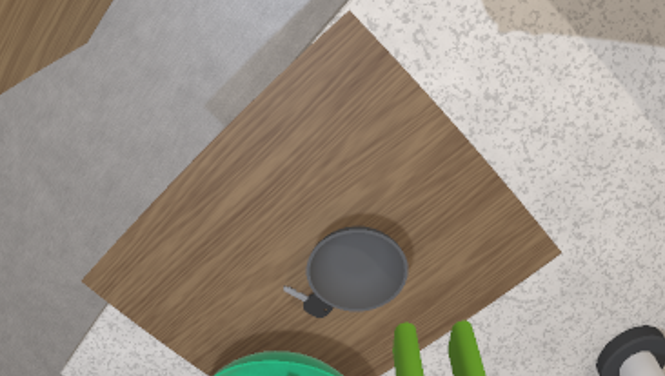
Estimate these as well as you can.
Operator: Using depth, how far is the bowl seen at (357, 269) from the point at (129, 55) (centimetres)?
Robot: They're about 98.1cm apart.
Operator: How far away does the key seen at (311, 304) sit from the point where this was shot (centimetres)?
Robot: About 51.8cm from the camera.
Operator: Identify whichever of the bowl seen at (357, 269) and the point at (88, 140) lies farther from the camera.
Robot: The point at (88, 140) is deeper.
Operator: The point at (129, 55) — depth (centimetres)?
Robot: Depth: 123.7cm.
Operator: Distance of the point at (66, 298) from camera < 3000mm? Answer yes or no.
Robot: Yes.
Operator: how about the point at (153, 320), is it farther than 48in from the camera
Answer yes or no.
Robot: No.
